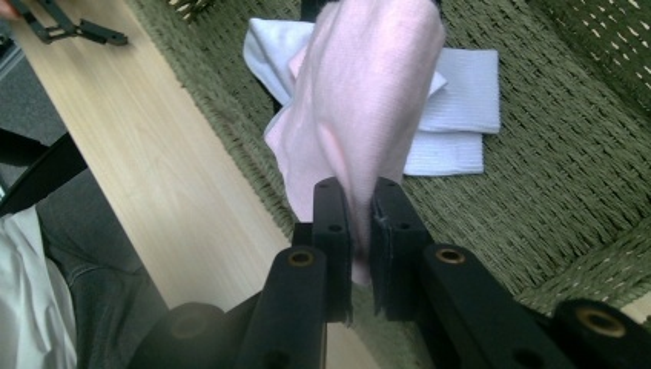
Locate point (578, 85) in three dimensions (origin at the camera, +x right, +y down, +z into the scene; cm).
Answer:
(19.7, -7.7, 25.7)

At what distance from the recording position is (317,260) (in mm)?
69

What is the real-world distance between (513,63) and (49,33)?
0.411 m

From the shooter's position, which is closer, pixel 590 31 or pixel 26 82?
pixel 590 31

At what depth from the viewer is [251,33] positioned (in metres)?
0.284

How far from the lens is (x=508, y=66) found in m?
0.268

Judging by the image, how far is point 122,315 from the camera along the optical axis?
418 millimetres

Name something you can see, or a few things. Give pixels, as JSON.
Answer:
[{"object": "pink sock", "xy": [361, 116]}]

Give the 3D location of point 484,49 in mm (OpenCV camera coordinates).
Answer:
(130, -109, 271)

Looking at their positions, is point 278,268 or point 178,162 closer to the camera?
point 278,268

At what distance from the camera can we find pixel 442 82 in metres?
0.245

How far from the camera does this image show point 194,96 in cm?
19.5

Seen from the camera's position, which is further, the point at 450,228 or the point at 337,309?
the point at 450,228

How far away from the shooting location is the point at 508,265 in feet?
0.852

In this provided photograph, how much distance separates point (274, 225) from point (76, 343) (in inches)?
11.95

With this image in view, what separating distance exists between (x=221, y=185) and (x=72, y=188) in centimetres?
28.3

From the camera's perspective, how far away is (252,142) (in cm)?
23.7

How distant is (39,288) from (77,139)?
0.188 metres
